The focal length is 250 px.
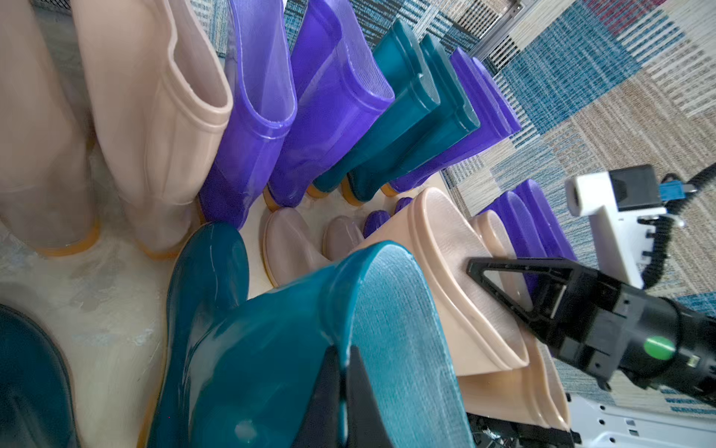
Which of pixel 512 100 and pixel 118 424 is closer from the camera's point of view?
pixel 118 424

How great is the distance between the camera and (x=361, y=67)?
0.796 feet

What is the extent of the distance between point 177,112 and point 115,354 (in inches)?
10.76

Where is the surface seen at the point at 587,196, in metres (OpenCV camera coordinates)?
(0.194, -0.016, 0.201)

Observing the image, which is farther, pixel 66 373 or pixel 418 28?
pixel 418 28

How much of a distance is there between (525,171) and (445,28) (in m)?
0.422

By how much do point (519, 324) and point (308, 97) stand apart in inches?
12.06

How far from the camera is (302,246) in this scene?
1.307 feet

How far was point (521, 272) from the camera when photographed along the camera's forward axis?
233mm

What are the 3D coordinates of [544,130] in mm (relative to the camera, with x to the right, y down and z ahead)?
(513, -209, 646)

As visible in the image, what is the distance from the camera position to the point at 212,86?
149 mm

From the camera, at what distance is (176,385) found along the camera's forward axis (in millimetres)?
247

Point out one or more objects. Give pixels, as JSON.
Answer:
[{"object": "teal boot", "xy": [251, 350]}]

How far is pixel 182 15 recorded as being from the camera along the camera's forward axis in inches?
6.21

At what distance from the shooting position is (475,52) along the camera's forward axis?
2.480ft

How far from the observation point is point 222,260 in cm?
30.4

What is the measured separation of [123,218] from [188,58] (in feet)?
0.890

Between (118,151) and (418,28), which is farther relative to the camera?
(418,28)
